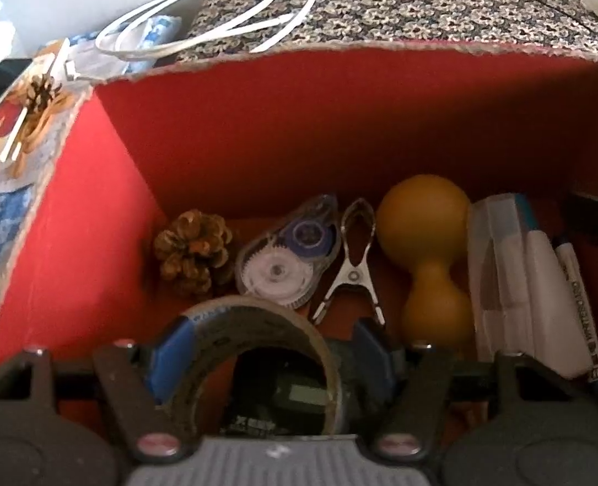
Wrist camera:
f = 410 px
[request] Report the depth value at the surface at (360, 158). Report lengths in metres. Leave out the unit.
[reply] 0.225
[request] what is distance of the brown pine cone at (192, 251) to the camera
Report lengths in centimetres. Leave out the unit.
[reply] 22.1
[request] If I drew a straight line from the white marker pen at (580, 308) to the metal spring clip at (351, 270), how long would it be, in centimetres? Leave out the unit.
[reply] 14.5
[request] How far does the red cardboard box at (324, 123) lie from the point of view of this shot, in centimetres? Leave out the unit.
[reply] 20.4
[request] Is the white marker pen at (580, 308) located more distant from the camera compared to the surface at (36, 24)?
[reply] No.
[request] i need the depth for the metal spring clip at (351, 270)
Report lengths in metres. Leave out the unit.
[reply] 0.231
